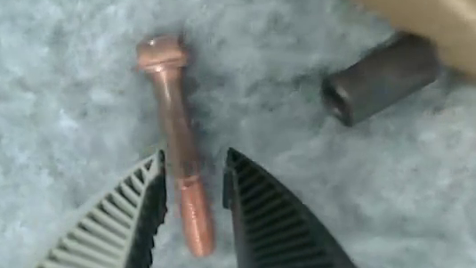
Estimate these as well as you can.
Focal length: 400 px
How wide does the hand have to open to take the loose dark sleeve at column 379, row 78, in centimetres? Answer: About 1.7 cm.
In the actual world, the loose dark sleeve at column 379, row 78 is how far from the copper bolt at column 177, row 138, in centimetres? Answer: About 6.3 cm.
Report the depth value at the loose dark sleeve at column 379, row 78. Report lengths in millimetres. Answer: About 120 mm.
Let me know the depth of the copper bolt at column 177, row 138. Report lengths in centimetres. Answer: About 12.2 cm.
